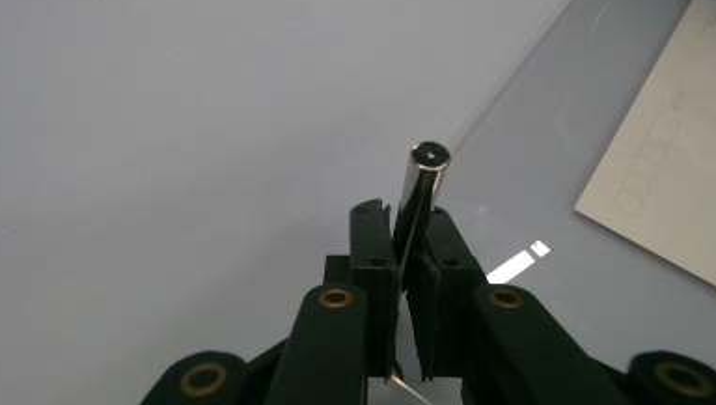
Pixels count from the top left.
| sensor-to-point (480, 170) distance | 6 inches |
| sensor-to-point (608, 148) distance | 6 inches |
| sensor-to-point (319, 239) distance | 5 inches |
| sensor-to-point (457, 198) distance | 6 inches |
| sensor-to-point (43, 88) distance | 7 inches |
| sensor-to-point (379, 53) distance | 7 inches |
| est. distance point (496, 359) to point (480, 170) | 4 inches |
